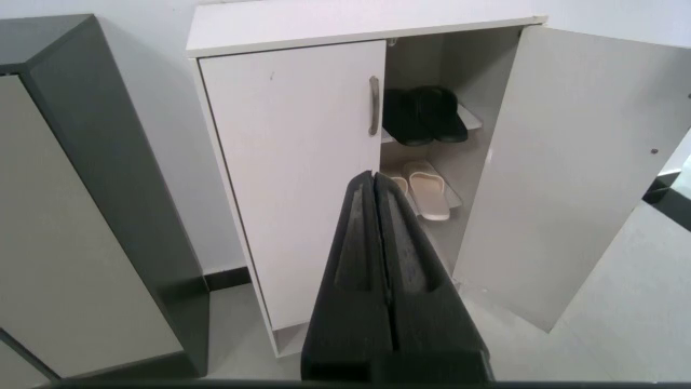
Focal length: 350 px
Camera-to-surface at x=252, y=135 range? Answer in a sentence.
That's 0.469 m.
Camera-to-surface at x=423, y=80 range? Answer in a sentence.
That's 0.784 m.
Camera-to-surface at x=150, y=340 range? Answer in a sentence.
That's 0.692 m.
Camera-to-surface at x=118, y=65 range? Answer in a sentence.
That's 0.618 m.
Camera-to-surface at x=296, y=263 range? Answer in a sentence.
That's 0.655 m.
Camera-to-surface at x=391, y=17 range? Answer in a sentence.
That's 0.485 m.
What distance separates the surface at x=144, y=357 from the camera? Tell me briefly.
About 0.720 m.
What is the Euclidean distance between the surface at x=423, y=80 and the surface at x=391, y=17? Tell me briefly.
Close to 0.319 m.
